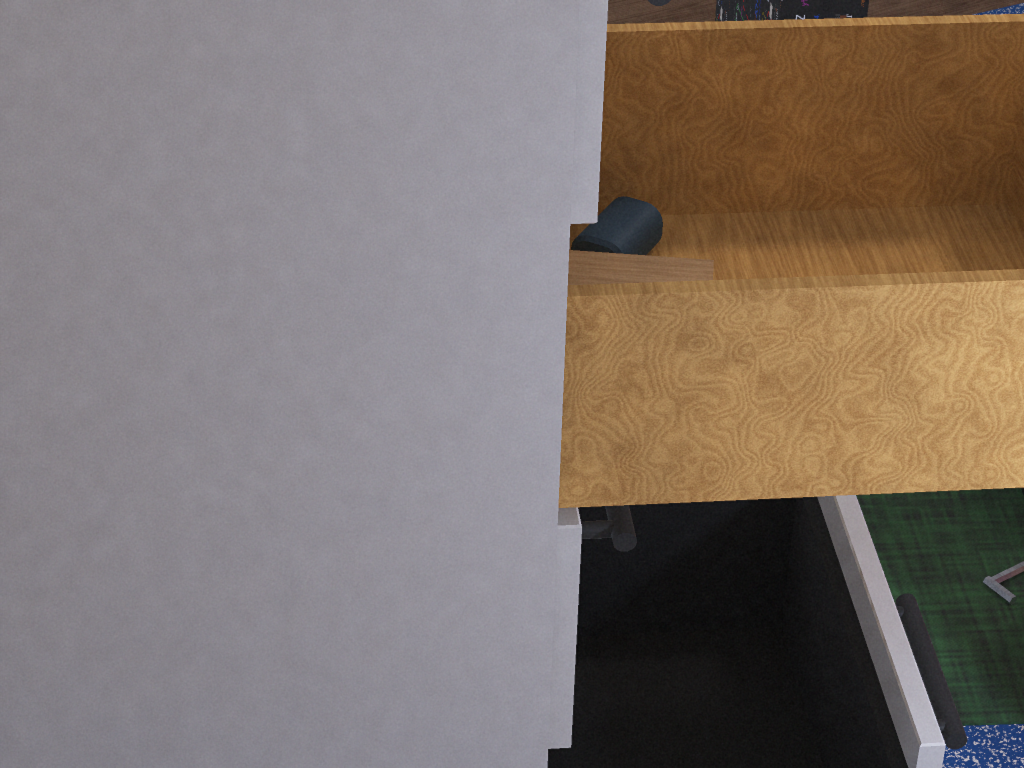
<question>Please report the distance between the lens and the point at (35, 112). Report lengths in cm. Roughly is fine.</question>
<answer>It's 82 cm away.</answer>
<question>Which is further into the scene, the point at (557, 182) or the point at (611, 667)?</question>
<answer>That's the point at (611, 667).</answer>
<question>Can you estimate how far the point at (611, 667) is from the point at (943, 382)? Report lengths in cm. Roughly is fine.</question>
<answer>Around 39 cm.</answer>
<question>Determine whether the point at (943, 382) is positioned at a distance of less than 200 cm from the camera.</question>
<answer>Yes</answer>
